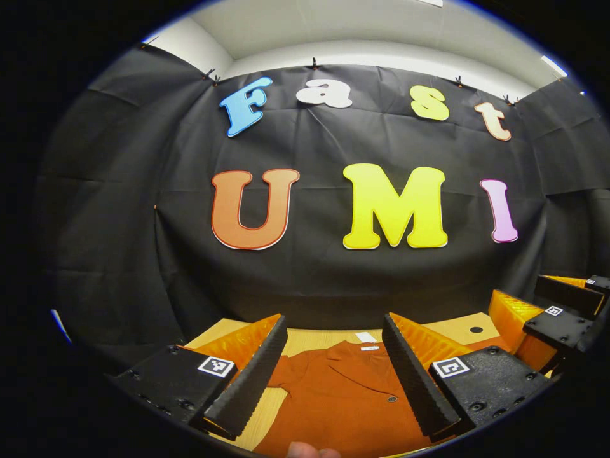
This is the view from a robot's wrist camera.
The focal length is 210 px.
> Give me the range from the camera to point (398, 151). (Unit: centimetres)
52.6
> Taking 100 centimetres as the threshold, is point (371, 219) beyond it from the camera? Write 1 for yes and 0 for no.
0
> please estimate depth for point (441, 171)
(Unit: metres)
0.508
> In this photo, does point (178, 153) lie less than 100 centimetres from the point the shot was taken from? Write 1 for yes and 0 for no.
1
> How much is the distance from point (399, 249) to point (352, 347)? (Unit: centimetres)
34.5
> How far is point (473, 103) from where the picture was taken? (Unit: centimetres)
48.1
